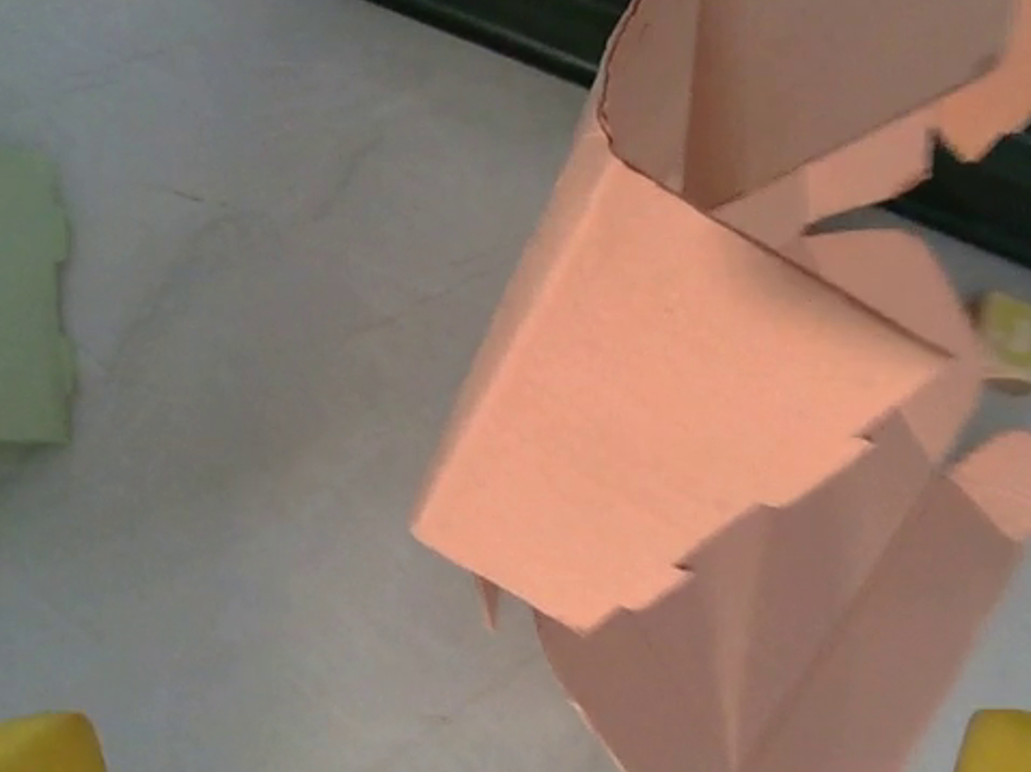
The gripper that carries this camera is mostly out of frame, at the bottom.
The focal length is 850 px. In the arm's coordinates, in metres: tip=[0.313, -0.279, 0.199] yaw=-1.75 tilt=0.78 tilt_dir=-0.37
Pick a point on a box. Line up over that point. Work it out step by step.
Box: at (684, 417)
Spot straight below the gripper: (420, 727)
Gap right in the image ≈ 0.018 m
Gap up in the image ≈ 0.039 m
Image right, in the arm's axes = (cos(yaw), sin(yaw)) = (cos(-1.75), sin(-1.75)) = (-0.178, -0.984)
Image up, in the arm's axes = (-sin(yaw), cos(yaw)) = (0.984, -0.178)
Move = gap right × image right + gap up × image up = 0.018 × (-0.178, -0.984) + 0.039 × (0.984, -0.178) = (0.035, -0.025) m
Goal = tip + move = (0.313, -0.279) + (0.035, -0.025) = (0.348, -0.304) m
Length of the move = √(0.035² + (-0.025)²) = 0.043 m
Already lined up (within 0.02 m)? 0.043 ≥ 0.02, so no
